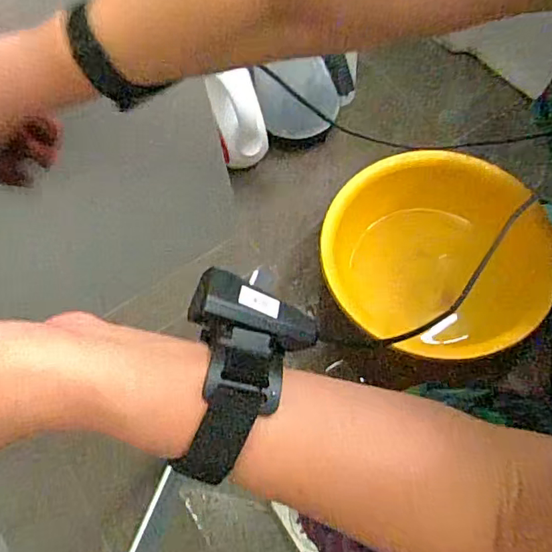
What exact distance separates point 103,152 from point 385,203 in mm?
449

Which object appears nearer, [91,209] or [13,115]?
[13,115]

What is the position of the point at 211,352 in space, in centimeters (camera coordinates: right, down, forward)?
(-3.1, 3.7, 25.1)

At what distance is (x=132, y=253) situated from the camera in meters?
0.830

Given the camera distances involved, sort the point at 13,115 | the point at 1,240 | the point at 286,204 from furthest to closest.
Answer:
the point at 286,204 > the point at 1,240 > the point at 13,115

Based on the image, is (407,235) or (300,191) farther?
(300,191)

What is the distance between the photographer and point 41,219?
770 mm

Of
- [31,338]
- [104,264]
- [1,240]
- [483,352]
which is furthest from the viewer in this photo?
[104,264]

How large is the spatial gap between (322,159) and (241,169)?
0.458 feet

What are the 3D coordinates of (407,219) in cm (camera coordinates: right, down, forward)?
(20.6, -8.9, 81.4)

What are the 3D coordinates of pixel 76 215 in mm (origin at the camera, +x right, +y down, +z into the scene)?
(-305, -93, 800)

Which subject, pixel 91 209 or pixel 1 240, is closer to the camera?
pixel 1 240

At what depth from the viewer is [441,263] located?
0.804 meters

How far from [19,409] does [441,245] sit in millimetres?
700

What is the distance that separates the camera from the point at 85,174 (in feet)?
2.651

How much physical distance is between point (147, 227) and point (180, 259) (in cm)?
7.5

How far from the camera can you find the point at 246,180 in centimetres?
88.8

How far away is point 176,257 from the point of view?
0.847m

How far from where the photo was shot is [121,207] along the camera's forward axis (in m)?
0.833

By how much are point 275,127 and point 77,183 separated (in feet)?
1.078

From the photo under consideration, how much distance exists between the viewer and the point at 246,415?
0.766ft

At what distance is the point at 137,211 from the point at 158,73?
0.496 metres

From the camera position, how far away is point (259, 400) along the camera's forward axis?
0.781ft
